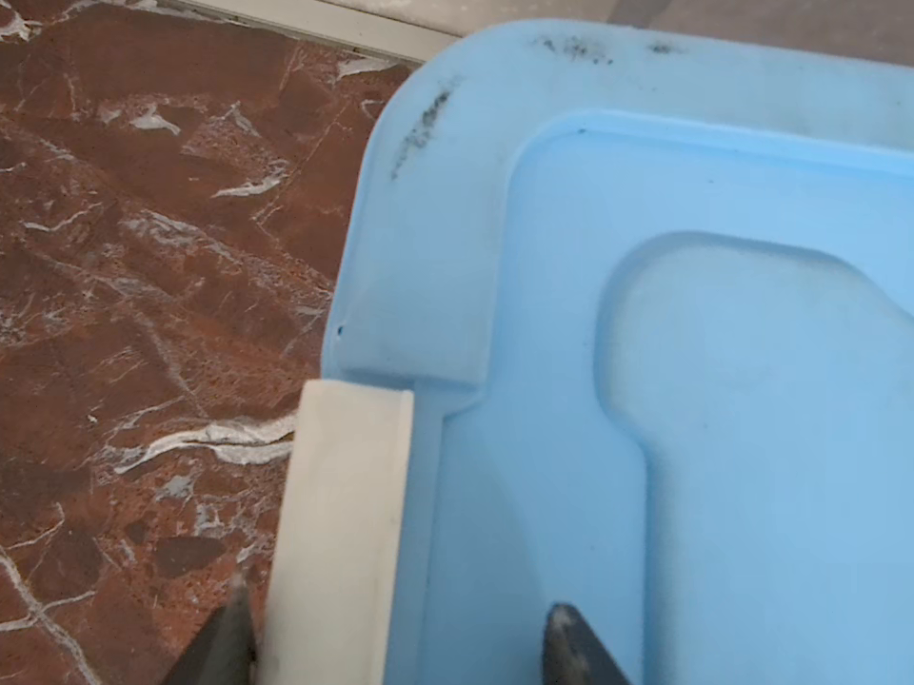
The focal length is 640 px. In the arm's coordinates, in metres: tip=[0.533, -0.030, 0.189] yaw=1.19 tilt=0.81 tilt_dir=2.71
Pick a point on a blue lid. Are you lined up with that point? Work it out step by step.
Blue lid: pixel (853, 350)
Where the gripper would land if lowered straight down: (391, 650)
Error right in the picture ≈ 0.080 m
Error up in the picture ≈ 0.043 m
Picture right, in the arm's axes = (cos(yaw), sin(yaw)) = (cos(1.19), sin(1.19)) = (0.372, 0.928)
Picture up, in the arm's axes = (-sin(yaw), cos(yaw)) = (-0.928, 0.372)
Move = error right * picture right + error up * picture up = 0.080 * (0.372, 0.928) + 0.043 * (-0.928, 0.372) = (-0.010, 0.090) m
Target = tip + move = (0.533, -0.030) + (-0.010, 0.090) = (0.523, 0.060) m
Length of the move = sqrt((-0.010)^2 + 0.090^2) = 0.091 m
Lined up (within 0.02 m)? 0.091 >= 0.02, so no
